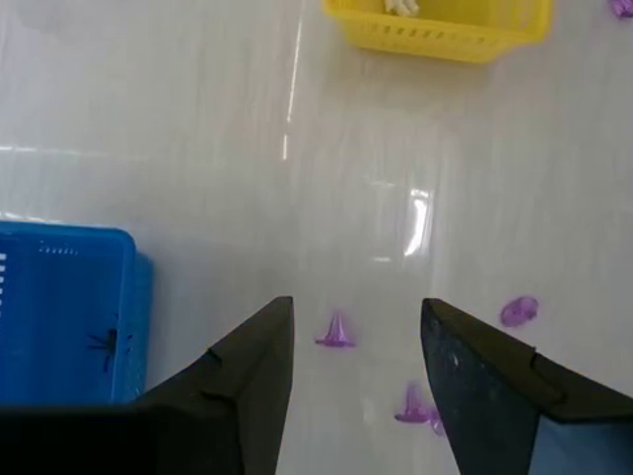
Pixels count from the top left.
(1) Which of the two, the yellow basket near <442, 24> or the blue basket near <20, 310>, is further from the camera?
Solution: the blue basket
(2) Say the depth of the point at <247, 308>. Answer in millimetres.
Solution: 263 mm
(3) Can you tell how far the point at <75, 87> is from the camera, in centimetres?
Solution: 27.3 cm
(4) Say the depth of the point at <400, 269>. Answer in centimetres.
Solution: 26.1 cm
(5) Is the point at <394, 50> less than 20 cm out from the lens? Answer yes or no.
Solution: no
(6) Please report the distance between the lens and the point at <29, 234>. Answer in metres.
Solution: 0.214 m
